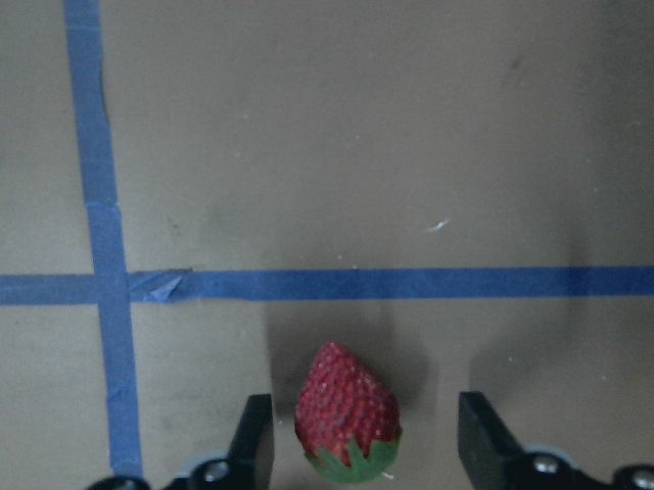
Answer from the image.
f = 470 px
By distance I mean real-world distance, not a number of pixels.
Going straight from pixel (21, 393) to pixel (171, 186) covers 0.086 metres.
Measured from the camera, pixel (522, 156) is 0.144 metres away.
Between pixel (608, 455) and pixel (171, 186), the one more in the foreground is pixel (171, 186).
In camera coordinates, pixel (463, 103) has a depth of 0.140 metres.
